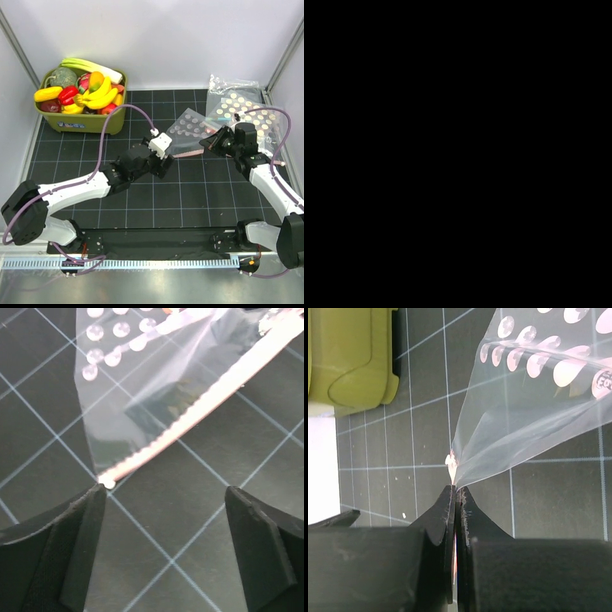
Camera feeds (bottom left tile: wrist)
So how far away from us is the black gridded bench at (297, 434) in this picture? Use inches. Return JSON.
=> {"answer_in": 11.9}
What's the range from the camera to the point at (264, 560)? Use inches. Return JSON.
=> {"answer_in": 3.4}
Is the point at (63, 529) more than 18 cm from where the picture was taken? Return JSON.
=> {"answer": false}
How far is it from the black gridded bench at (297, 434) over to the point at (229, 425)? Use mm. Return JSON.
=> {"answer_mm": 86}
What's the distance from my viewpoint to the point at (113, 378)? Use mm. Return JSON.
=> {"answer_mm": 355}
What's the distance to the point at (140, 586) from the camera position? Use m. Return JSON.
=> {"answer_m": 0.274}
